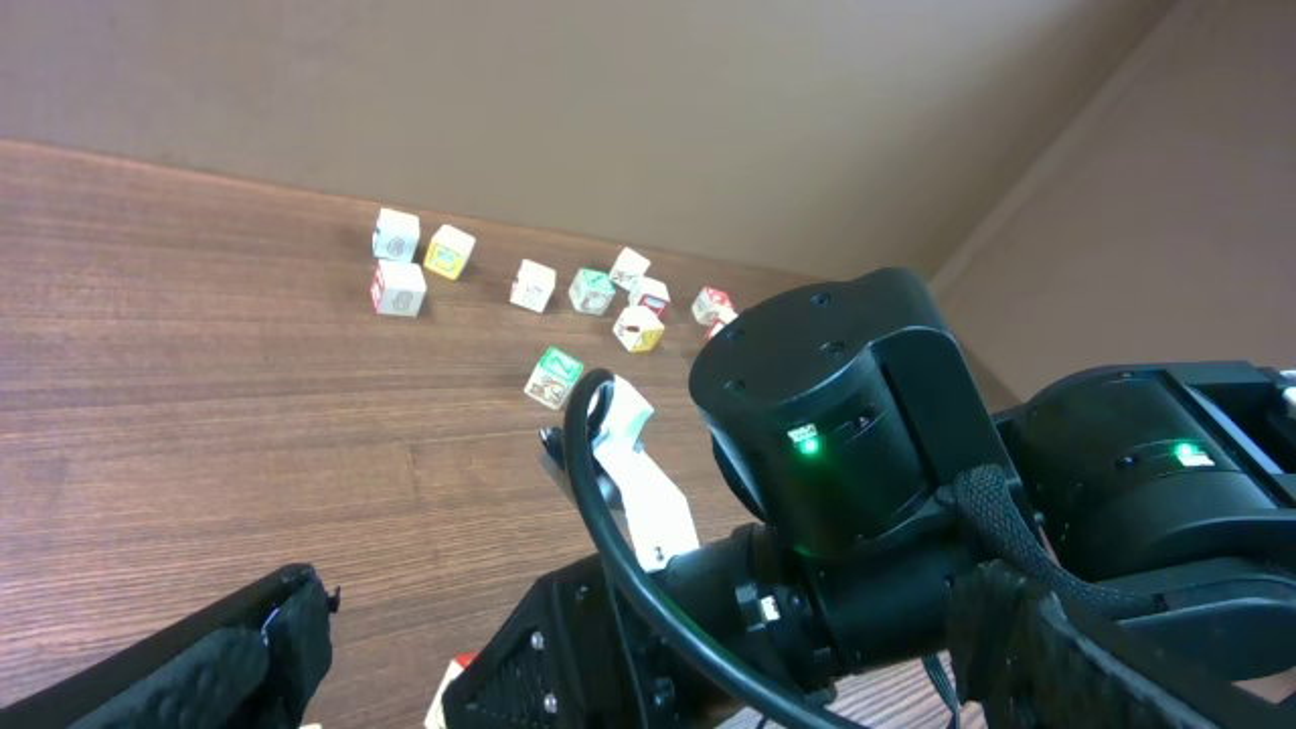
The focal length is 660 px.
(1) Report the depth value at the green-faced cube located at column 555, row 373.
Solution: Roughly 48 centimeters
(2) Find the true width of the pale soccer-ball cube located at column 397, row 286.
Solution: Roughly 4 centimeters
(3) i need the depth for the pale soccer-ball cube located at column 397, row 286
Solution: Roughly 47 centimeters
